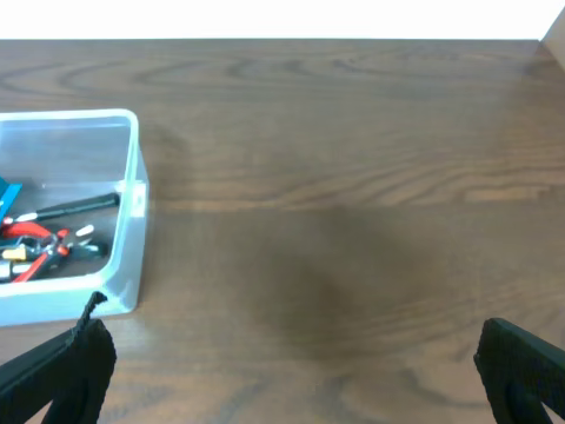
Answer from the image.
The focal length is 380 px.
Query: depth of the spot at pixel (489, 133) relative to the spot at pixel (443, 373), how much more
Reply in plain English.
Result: It's 183 mm farther away.
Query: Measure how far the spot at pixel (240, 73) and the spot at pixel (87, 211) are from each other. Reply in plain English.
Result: That's roughly 302 mm.
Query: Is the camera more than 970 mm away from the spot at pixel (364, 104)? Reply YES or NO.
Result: NO
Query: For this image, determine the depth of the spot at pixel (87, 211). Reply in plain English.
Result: The spot at pixel (87, 211) sits about 426 mm away.
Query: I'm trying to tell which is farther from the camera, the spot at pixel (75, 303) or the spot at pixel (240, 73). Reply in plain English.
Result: It's the spot at pixel (240, 73).
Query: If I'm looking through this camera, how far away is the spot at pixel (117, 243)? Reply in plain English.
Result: Approximately 298 mm.
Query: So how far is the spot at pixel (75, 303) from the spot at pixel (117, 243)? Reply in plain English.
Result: Somewhere around 68 mm.
